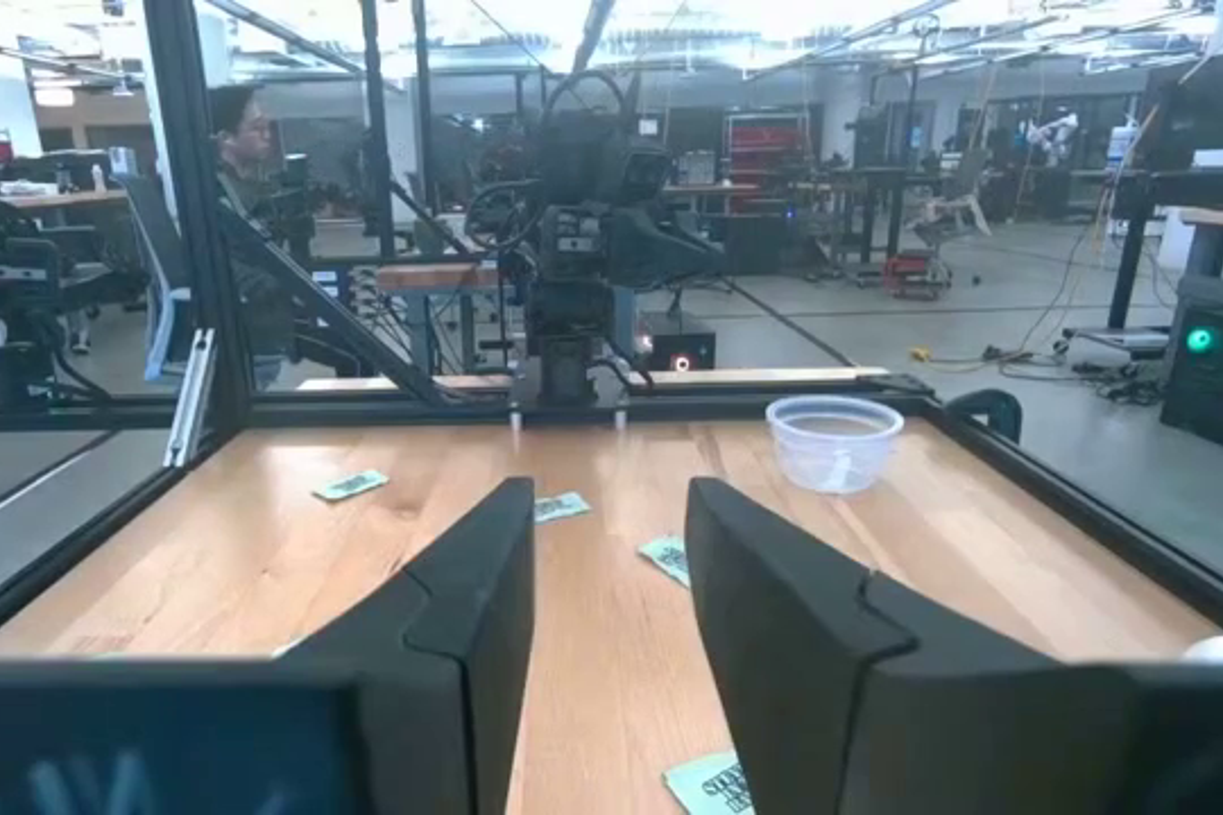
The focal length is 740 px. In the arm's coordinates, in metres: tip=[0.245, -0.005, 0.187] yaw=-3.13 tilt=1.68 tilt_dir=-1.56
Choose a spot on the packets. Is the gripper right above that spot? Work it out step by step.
Packets: at (664, 558)
Spot straight below the gripper: below the picture
Gap right in the picture: about 0.067 m
Gap up in the picture: about 0.360 m
Picture right, in the arm's axes = (cos(yaw), sin(yaw)) = (cos(-3.13), sin(-3.13)) = (-1.000, -0.012)
Picture up, in the arm's axes = (-sin(yaw), cos(yaw)) = (0.012, -1.000)
Move = gap right * picture right + gap up * picture up = 0.067 * (-1.000, -0.012) + 0.360 * (0.012, -1.000) = (-0.063, -0.361) m
Target = tip + move = (0.245, -0.005) + (-0.063, -0.361) = (0.182, -0.366) m
Length of the move = sqrt((-0.063)^2 + (-0.361)^2) = 0.366 m
Lined up (within 0.02 m)? 0.366 >= 0.02, so no
